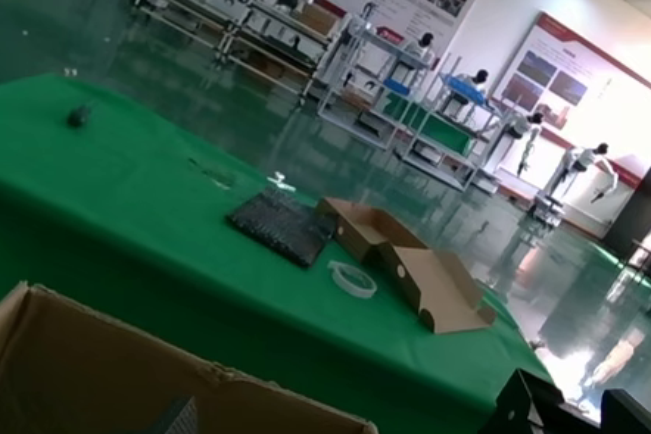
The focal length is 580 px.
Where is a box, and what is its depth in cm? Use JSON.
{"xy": [439, 289], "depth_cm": 119.4}
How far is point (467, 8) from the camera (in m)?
7.91
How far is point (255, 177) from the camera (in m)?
1.30
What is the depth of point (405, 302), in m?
1.11
